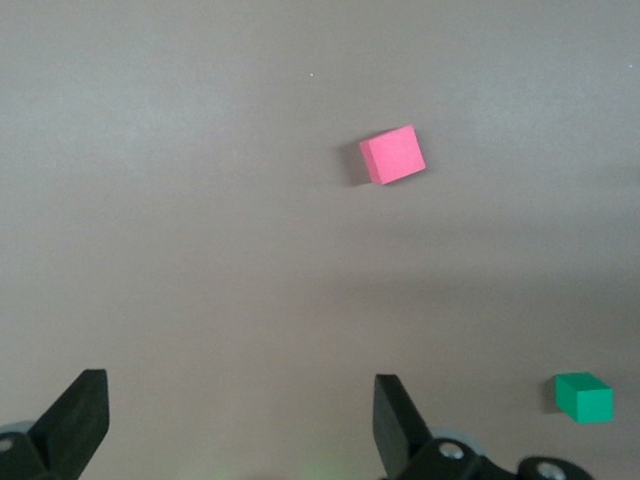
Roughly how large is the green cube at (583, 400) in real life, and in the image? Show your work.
Real span: about 7.2 cm
Edges: (583, 373), (583, 423)
Span in the image = 423 - 373 = 50 px
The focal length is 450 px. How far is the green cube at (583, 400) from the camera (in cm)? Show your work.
Distance = focal length * real span / span in the image = 450 * 7.2 / 50 = 64.8 cm
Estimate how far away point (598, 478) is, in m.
0.703
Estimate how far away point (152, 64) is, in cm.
62.1
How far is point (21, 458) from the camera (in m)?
0.100
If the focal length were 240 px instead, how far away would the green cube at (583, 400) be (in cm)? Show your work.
Distance = focal length * real span / span in the image = 240 * 7.2 / 50 = 34.6 cm
